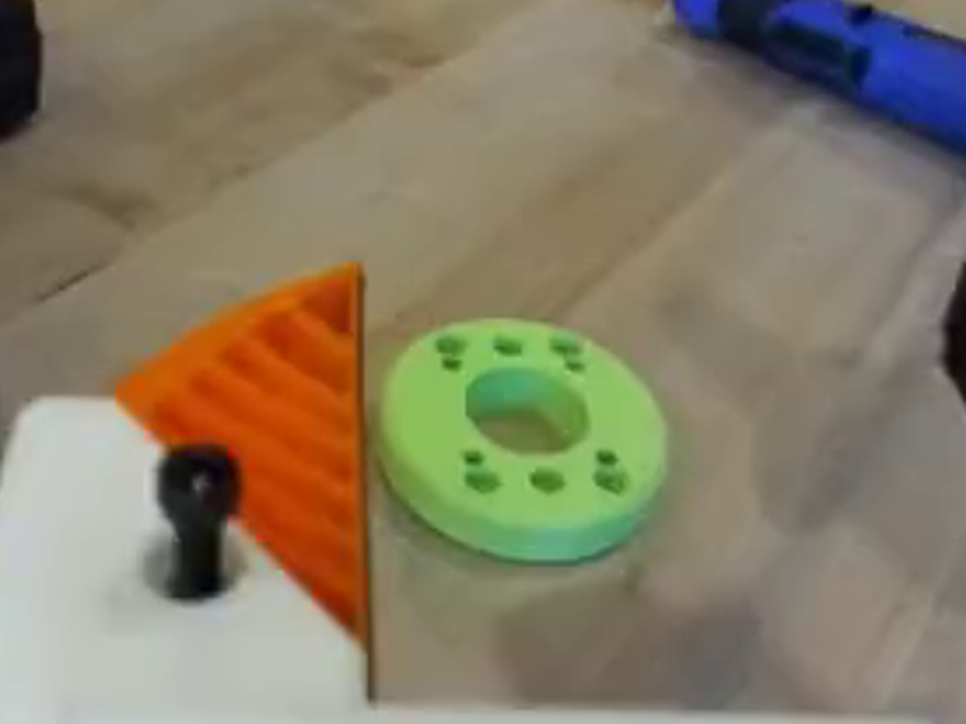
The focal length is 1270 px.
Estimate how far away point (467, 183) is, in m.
0.518
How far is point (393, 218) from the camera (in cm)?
49.2
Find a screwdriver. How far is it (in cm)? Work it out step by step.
Position in the image: (894, 68)
Opposite edges: (897, 124), (933, 29)
Apparent span = sqrt((933 - 897)**2 + (124 - 29)**2) = 102 px
Real span ~ 4.5 cm
Depth = focal length * real span / apparent span = 1270 * 4.5 / 102 = 56.0 cm
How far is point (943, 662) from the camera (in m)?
0.353
